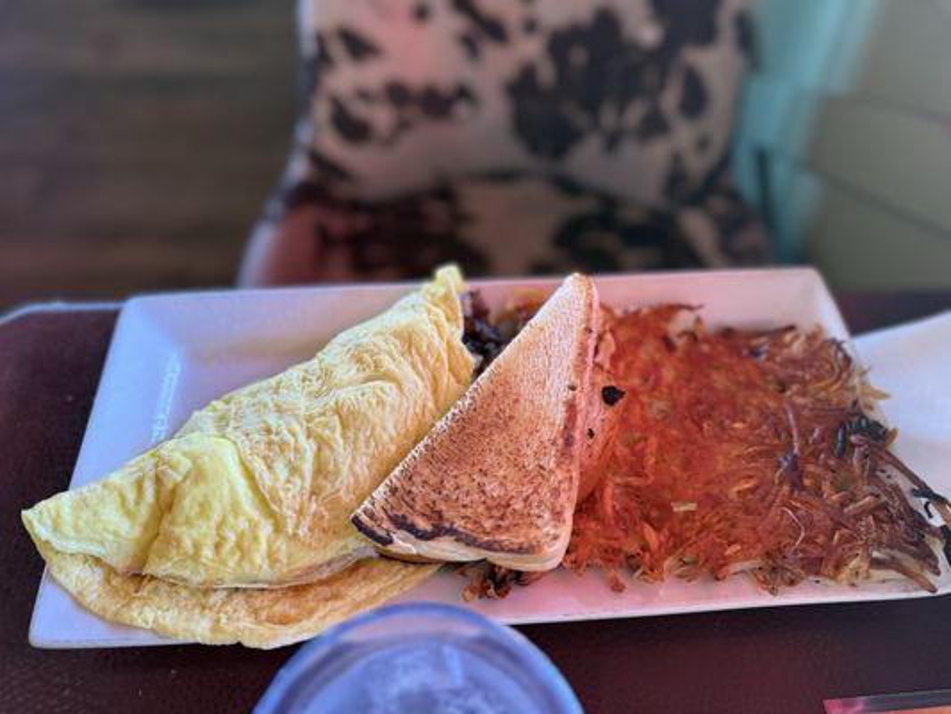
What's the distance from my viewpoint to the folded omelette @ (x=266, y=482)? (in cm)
44.2 cm
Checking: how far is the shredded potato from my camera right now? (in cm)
46.4 cm
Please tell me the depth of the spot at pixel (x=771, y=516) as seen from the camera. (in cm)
44.9 cm
